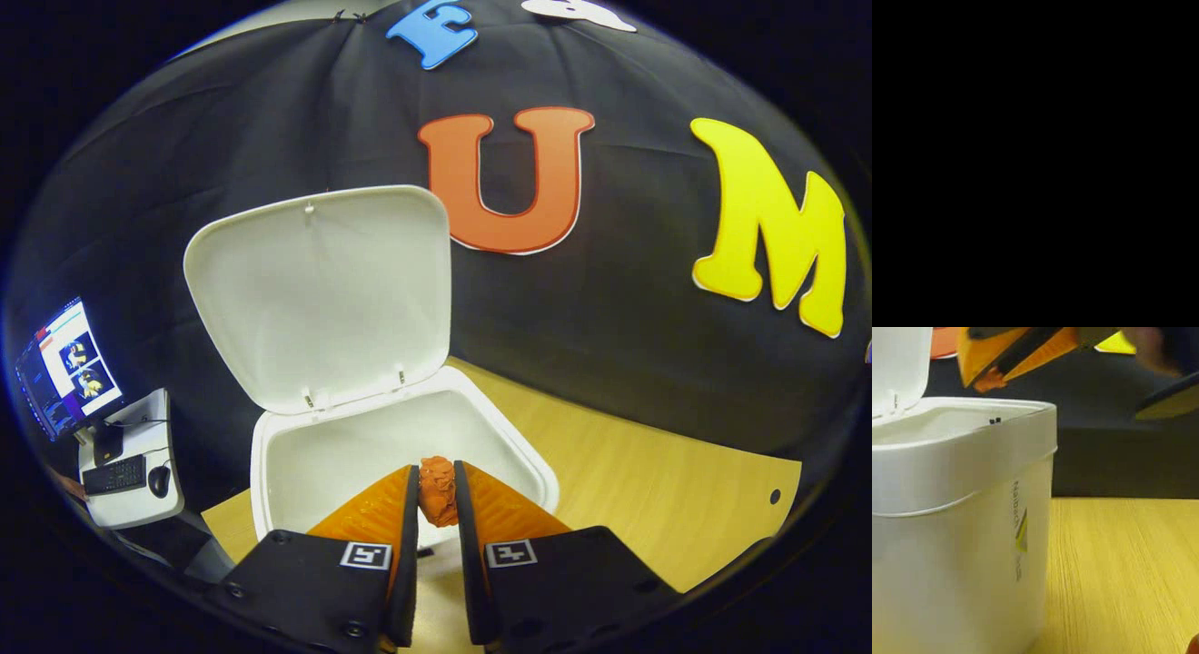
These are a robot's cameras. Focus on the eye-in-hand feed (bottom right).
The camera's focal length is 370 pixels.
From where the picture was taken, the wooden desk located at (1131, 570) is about 0.501 metres away.
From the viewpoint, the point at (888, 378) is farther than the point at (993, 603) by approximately 0.069 metres.
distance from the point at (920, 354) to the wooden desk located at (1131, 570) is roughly 0.429 metres
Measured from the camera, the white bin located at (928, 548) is 0.201 metres away.
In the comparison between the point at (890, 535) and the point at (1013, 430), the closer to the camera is the point at (890, 535).
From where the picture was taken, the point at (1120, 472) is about 0.699 metres away.
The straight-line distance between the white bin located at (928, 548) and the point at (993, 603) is 0.097 metres.
